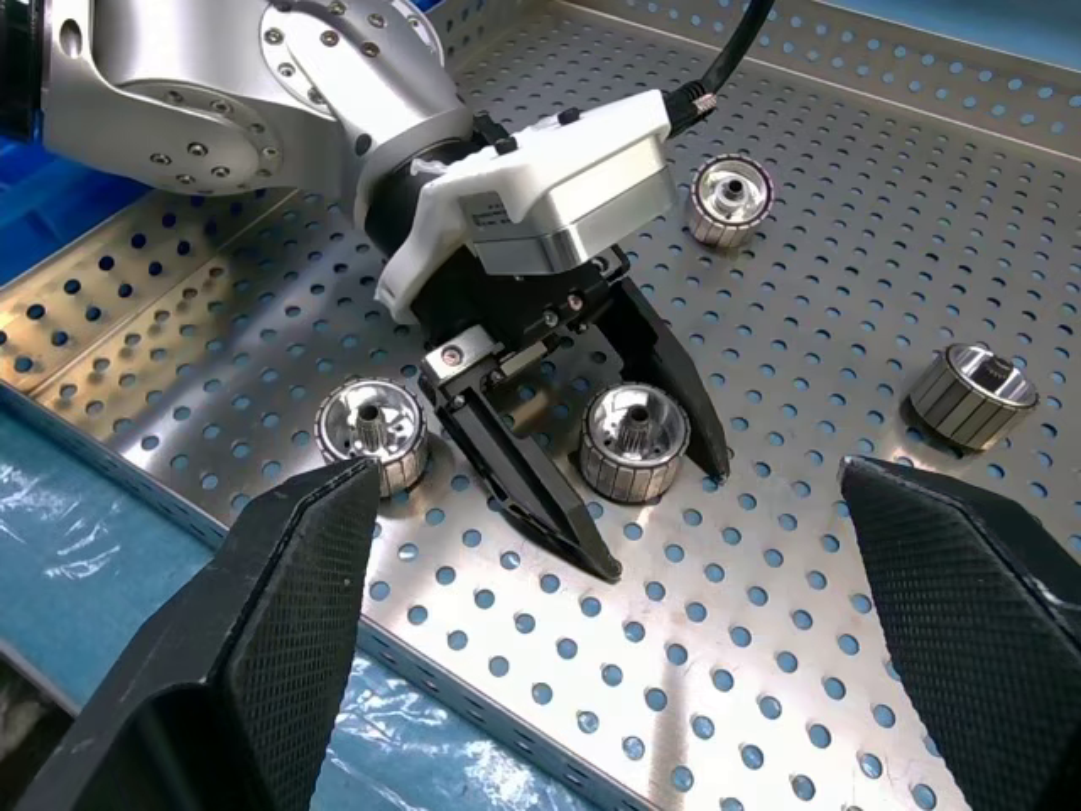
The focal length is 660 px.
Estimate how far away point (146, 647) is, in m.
0.061
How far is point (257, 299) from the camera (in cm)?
27.1
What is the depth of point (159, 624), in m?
0.063
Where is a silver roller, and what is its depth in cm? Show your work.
Location: (635, 429)
Endpoints: (608, 498), (654, 387)
Size in pixels = √((654 − 608)² + (498 − 387)²) = 120 px
Physical size ≈ 4.1 cm
Depth = focal length × physical size ÷ size in pixels = 660 × 4.1 ÷ 120 = 22.5 cm
